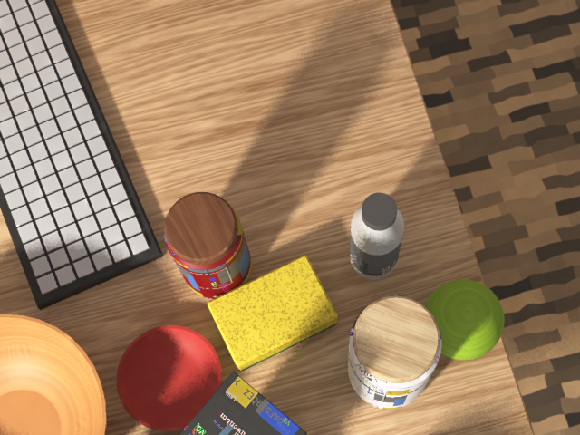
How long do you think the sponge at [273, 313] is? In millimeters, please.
104 millimetres
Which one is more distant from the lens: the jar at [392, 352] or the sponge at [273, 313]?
The sponge
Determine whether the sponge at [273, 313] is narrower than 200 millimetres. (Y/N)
Y
